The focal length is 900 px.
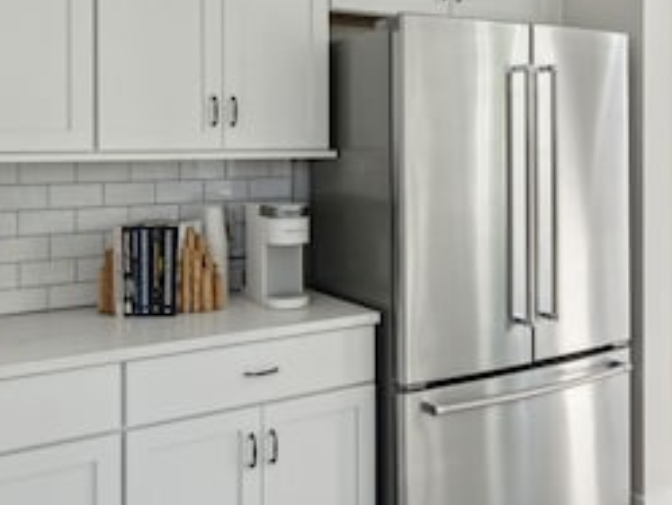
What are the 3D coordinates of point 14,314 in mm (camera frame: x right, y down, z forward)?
(-894, 163, 2904)

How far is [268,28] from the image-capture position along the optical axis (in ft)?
9.20

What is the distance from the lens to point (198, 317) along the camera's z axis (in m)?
2.77

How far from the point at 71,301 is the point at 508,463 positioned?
4.65 feet

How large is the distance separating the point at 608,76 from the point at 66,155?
5.39 feet

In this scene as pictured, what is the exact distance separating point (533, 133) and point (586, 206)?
1.09 ft

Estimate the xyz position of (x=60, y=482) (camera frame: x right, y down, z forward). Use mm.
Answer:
(-620, 529, 2392)

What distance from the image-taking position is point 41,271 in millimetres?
2936

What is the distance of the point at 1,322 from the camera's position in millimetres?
2803

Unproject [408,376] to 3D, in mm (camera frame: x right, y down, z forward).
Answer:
(223, 355, 2669)

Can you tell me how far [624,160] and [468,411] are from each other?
982 millimetres

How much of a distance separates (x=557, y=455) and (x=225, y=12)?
172 cm

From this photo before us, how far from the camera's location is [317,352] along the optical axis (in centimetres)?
266

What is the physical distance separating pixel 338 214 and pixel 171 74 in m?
0.67

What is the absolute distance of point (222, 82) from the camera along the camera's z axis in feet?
9.06

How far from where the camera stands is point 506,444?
9.20ft

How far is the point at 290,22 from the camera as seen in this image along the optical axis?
2832 mm

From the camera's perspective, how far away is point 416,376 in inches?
105
